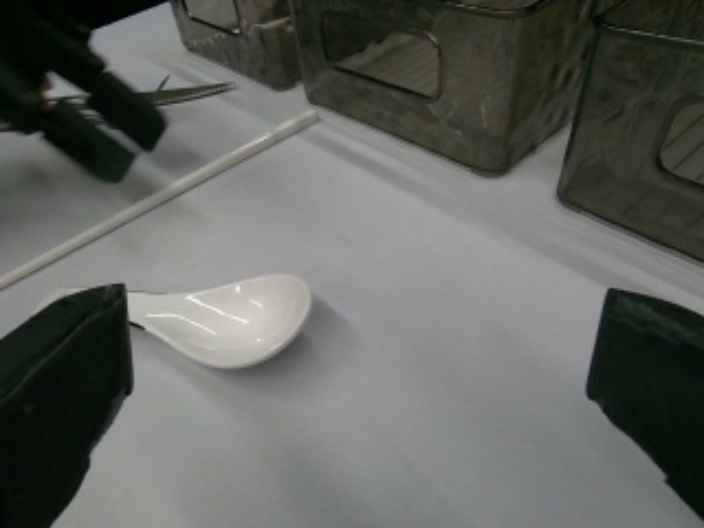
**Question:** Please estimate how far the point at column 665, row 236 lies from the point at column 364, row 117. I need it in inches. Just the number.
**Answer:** 6.4

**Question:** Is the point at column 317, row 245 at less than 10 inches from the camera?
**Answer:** yes

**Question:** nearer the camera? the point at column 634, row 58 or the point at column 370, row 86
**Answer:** point at column 634, row 58

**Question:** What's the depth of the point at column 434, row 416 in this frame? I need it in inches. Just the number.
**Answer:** 6.2

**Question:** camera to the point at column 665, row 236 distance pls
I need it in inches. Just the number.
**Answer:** 7.6

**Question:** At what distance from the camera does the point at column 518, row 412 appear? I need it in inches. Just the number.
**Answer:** 6.1

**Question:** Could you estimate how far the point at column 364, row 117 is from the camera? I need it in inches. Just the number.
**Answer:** 11.1

